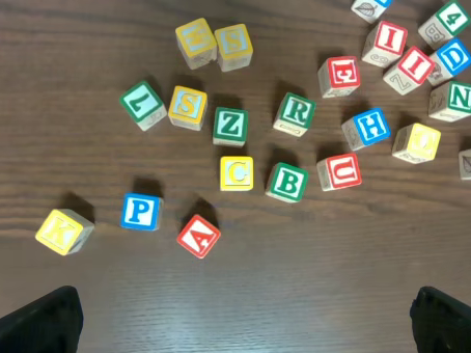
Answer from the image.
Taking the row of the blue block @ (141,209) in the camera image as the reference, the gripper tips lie below it.
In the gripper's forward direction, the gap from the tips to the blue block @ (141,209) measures 7 in.
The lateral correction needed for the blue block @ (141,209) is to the left.
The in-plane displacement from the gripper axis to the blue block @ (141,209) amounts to 4 in left and 3 in down.
